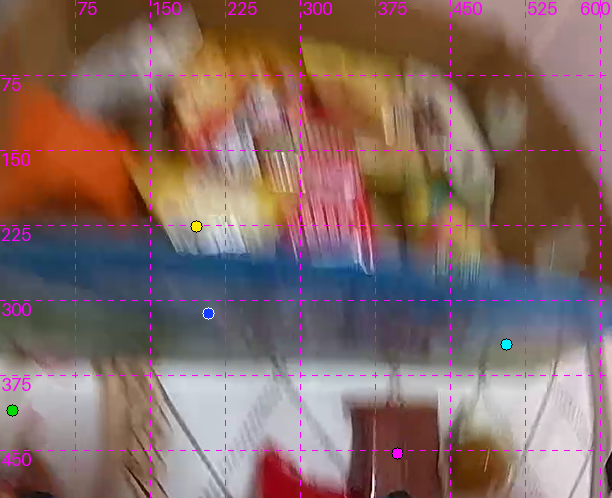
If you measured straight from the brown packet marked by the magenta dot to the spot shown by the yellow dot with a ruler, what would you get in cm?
15.4 cm
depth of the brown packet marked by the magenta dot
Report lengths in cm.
22.8 cm
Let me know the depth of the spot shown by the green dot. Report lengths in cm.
20.1 cm
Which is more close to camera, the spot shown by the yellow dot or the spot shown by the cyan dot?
the spot shown by the yellow dot
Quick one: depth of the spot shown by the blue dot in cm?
17.5 cm
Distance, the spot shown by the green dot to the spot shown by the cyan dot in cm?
26.6 cm
